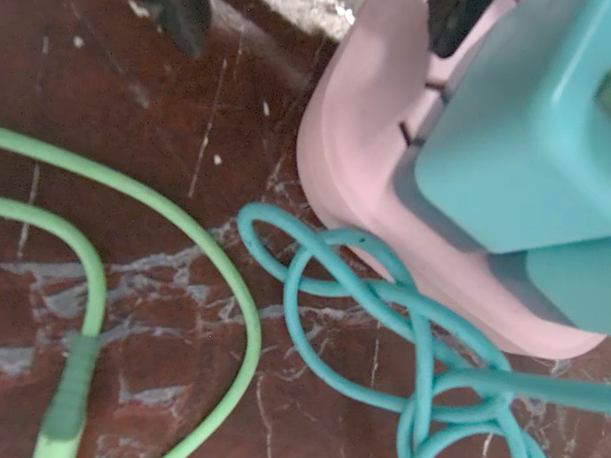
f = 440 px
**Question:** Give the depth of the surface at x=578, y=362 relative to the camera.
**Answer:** The z-distance from the camera to the surface at x=578, y=362 is 14.5 cm.

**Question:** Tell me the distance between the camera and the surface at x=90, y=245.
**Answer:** The depth at the surface at x=90, y=245 is 10.6 cm.

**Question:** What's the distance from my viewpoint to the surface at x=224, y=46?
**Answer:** The picture puts the surface at x=224, y=46 at a depth of 12.6 cm.

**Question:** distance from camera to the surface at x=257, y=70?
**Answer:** The camera's distance to the surface at x=257, y=70 comes out to 12.7 cm.

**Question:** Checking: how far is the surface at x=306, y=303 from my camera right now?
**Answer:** The camera is separated from the surface at x=306, y=303 by 12.5 cm.

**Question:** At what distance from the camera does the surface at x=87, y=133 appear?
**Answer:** The distance between the lens and the surface at x=87, y=133 is 11.5 cm.

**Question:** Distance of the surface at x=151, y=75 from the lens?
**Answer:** The surface at x=151, y=75 is at a depth of 12.0 cm.

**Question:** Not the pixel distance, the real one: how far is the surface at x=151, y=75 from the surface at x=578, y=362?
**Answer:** The distance of the surface at x=151, y=75 from the surface at x=578, y=362 is about 15.6 cm.

